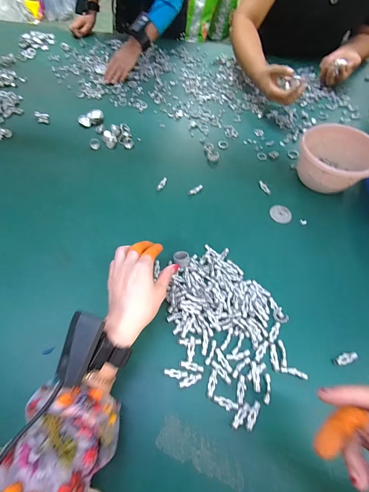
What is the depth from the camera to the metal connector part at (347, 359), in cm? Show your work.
Edges: (333, 364), (357, 354)
Physical size parallel to the image plane ≈ 3.8 cm
Size in the image = √((357 − 333)² + (364 − 354)²) = 26 px
Focal length ≈ 260 px
Depth = focal length × physical size ÷ size in the image = 260 × 3.8 ÷ 26 = 38.0 cm
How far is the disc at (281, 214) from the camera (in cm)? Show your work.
Edges: (269, 214), (292, 214)
Physical size parallel to the image plane ≈ 4.7 cm
Size in the image = 292 − 269 = 23 px
Depth = focal length × physical size ÷ size in the image = 260 × 4.7 ÷ 23 = 53.1 cm
